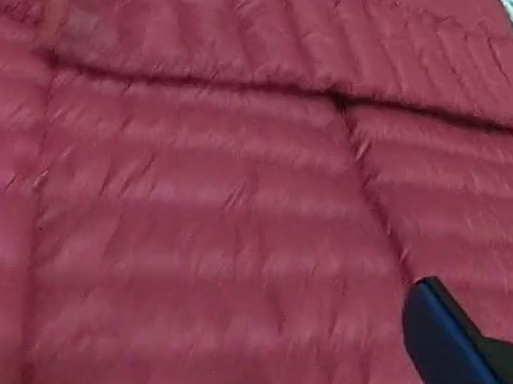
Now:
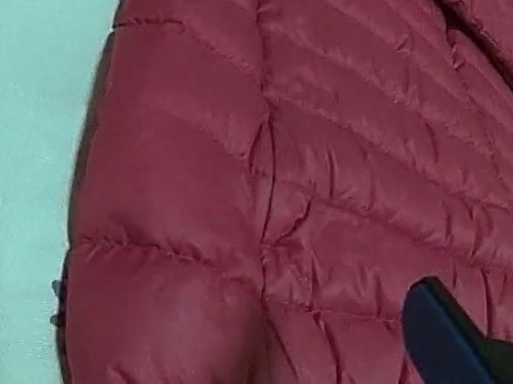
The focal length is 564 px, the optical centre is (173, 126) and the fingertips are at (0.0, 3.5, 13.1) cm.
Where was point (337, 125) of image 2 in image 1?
[118, 354]
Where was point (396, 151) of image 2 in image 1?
[206, 346]
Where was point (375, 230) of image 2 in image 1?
out of view
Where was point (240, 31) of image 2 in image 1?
[5, 295]
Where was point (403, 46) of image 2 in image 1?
[235, 198]
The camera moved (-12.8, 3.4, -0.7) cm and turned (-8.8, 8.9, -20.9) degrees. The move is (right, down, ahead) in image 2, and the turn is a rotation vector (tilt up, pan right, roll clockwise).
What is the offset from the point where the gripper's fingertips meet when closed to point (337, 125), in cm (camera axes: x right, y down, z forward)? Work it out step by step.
Same point in image 1: (118, 354)
Lens distortion: noticeable, but triangulation still works here
Without the rotation = (118, 354) rotated by (8.8, -8.9, 20.9) degrees = (-29, 217)
Parallax in x = -29 - 337 = -366 px
Pixels from centre = -29 - 173 = -202 px
Depth = (focal length * move right - pixels from centre * move ahead) / parallax = (564 * (-12.8) - (-202) * (-0.7)) / (-366) = (-7219.2 - 141.4) / (-366) = -7360.6 / (-366) = 20.1 cm
Right of the camera ≈ 6.0 cm
Down from the camera ≈ -0.1 cm
Offset = (right, down, depth) - fingertips = (6.0, -0.1, 20.1) - (0.0, 3.5, 13.1) = (6.0, -3.6, 7.0) cm
Between the fingers? no
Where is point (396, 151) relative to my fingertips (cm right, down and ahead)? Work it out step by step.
Same point in image 1: (206, 346)
Lens distortion: noticeable, but triangulation still works here
Without the rotation = (206, 346) rotated by (8.8, -8.9, 20.9) degrees = (58, 237)
Parallax in x = 58 - 396 = -338 px
Pixels from centre = 58 - 173 = -115 px
Depth = (focal length * move right - pixels from centre * move ahead) / parallax = (564 * (-12.8) - (-115) * (-0.7)) / (-338) = (-7219.2 - 80.5) / (-338) = -7299.7 / (-338) = 21.6 cm
Right of the camera ≈ 9.1 cm
Down from the camera ≈ 1.0 cm
Offset = (right, down, depth) - fingertips = (9.1, 1.0, 21.6) - (0.0, 3.5, 13.1) = (9.1, -2.5, 8.5) cm
Between the fingers? no
